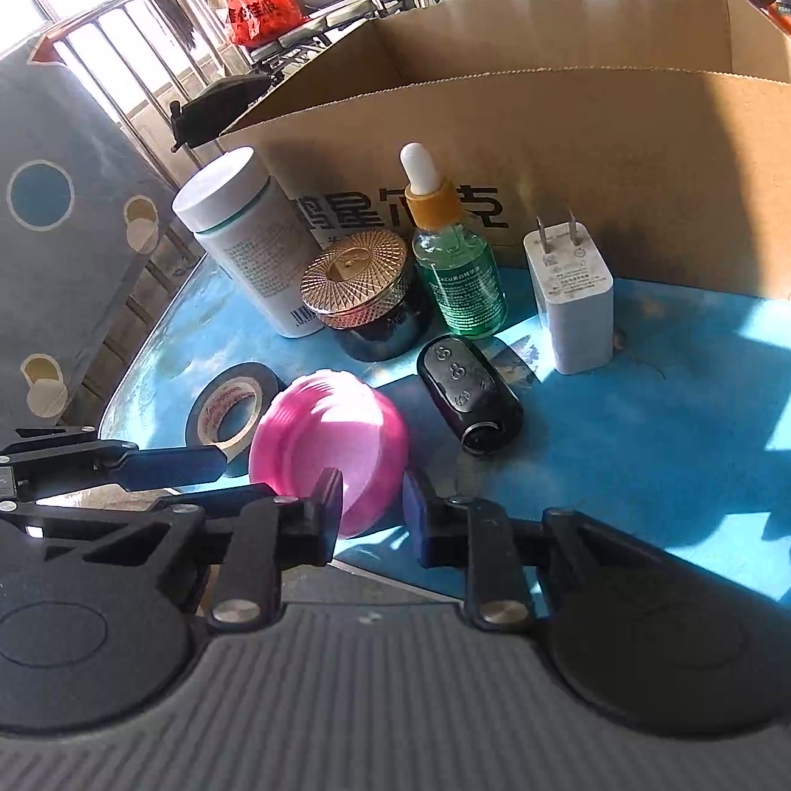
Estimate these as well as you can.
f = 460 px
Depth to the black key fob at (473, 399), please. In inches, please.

Its depth is about 7.2 in.

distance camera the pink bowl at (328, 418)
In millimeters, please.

It's 205 mm away.

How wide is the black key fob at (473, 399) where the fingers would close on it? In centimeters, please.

3.0 cm, roughly.

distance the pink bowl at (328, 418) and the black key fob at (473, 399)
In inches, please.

~2.6 in

